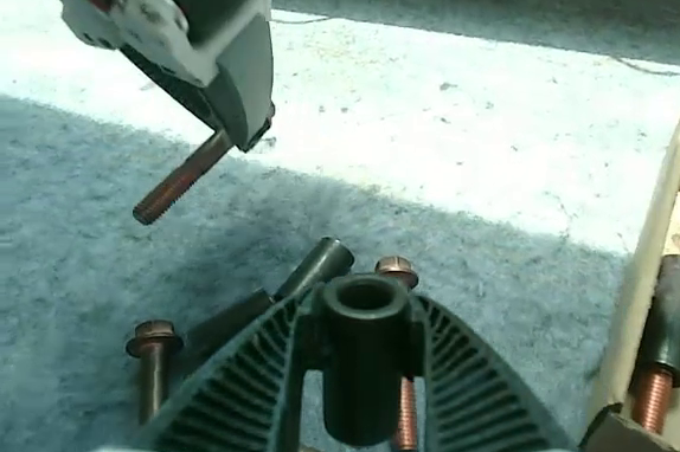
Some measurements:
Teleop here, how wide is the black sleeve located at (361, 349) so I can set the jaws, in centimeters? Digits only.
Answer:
2.0
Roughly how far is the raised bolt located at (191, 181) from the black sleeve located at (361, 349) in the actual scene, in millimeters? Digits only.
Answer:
128
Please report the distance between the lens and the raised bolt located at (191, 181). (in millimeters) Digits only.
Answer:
210
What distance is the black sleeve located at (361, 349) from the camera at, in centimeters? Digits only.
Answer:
11.3
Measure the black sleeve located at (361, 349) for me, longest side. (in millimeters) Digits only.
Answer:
40
